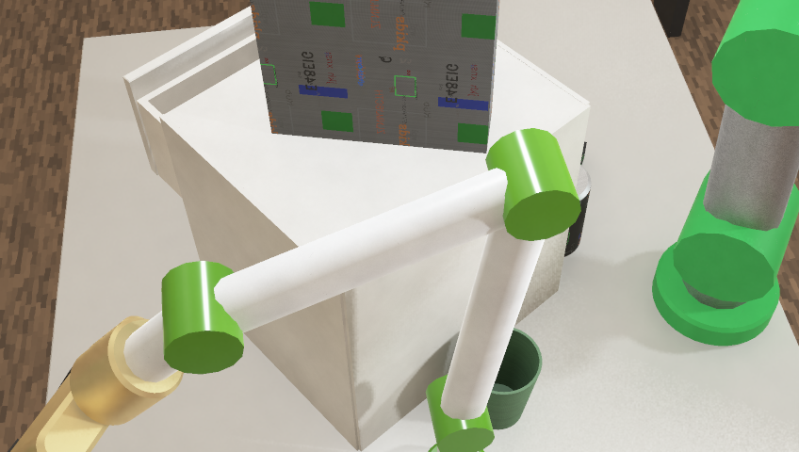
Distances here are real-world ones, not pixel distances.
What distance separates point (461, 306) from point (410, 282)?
0.13 m

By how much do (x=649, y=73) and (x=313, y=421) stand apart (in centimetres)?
70.0

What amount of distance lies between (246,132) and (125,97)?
0.54 metres

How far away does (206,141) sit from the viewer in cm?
96.6

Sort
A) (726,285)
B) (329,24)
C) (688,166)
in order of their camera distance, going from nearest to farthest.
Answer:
(329,24), (726,285), (688,166)

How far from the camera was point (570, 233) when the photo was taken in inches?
47.84

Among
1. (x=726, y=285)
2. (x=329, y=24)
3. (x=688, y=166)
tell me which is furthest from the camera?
(x=688, y=166)

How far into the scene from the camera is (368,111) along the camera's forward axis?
928mm

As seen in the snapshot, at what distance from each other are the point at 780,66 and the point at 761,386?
419mm

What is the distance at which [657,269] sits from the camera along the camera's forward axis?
1.20 meters

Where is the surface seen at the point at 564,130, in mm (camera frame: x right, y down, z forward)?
(157, -91, 979)

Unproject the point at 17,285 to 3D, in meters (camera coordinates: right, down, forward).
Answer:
(-0.774, 0.121, 2.094)

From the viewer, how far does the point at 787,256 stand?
2.10 m

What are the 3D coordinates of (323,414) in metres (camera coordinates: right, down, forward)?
(-0.082, 0.205, 1.123)

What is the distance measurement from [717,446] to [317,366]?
0.43 metres

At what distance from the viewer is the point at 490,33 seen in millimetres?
838

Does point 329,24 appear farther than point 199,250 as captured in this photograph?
No

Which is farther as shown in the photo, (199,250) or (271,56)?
(199,250)

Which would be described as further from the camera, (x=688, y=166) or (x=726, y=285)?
(x=688, y=166)

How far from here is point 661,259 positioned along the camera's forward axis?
1.21m

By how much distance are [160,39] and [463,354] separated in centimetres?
86.1

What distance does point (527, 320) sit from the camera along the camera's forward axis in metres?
1.20

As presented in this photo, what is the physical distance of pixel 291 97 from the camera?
92.9 centimetres
